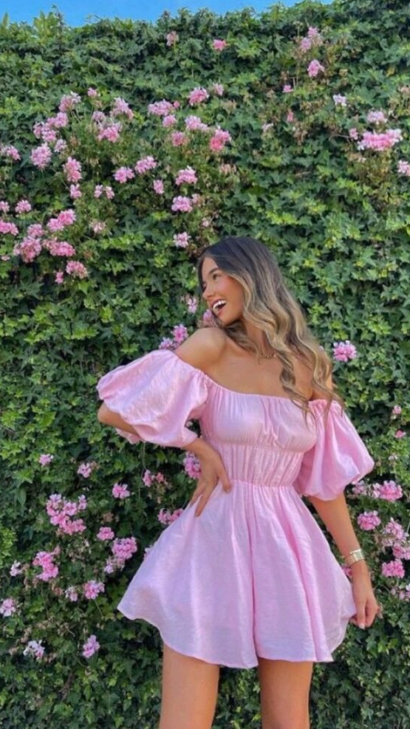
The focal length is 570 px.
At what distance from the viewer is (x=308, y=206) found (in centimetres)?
272

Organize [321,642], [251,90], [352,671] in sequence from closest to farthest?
[321,642], [352,671], [251,90]

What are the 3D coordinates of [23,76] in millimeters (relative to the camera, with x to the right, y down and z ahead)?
(-994, -1575, 3103)

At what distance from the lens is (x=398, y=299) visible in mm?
2699

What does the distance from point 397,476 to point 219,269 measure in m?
1.33

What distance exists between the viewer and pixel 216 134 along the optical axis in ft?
9.15

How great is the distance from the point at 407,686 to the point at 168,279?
2184 mm

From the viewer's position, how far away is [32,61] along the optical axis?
122 inches

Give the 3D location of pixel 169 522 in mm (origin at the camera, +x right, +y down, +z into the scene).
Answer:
(-162, 723, 2583)

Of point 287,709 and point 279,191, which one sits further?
point 279,191

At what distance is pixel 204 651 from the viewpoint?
172 centimetres

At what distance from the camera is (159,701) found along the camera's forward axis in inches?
103

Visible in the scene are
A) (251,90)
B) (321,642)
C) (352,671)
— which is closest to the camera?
(321,642)

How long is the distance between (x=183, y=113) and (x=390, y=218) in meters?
1.19

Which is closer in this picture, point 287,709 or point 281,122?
point 287,709

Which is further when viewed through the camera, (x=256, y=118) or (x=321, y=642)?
(x=256, y=118)

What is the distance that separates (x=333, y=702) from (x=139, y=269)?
223 centimetres

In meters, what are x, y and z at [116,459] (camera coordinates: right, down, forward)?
(-0.42, 0.45, 2.66)

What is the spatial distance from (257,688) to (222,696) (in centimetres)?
18

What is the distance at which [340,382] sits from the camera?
8.61 feet

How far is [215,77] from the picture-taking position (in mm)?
3052

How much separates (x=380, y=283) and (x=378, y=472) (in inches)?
35.1

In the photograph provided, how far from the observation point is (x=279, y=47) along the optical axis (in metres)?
3.03
